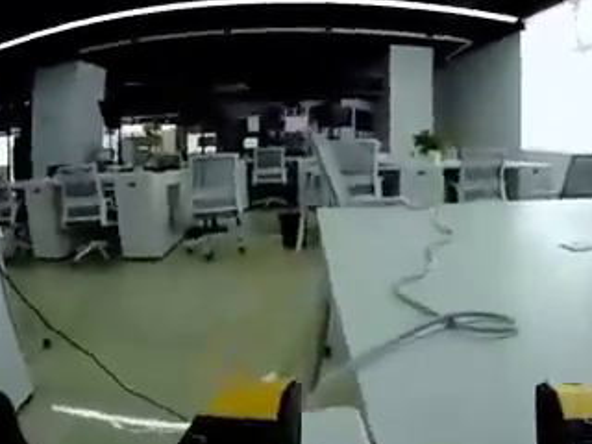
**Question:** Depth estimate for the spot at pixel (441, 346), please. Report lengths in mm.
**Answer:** Estimated at 341 mm.

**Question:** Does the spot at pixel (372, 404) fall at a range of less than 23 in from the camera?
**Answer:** Yes

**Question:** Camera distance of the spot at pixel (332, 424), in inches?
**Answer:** 9.2 in, roughly.

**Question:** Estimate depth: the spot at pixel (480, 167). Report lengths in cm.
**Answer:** Roughly 314.9 cm from the viewpoint.

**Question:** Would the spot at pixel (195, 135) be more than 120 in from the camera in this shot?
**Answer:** Yes

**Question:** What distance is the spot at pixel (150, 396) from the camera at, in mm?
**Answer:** Maybe 1445 mm.

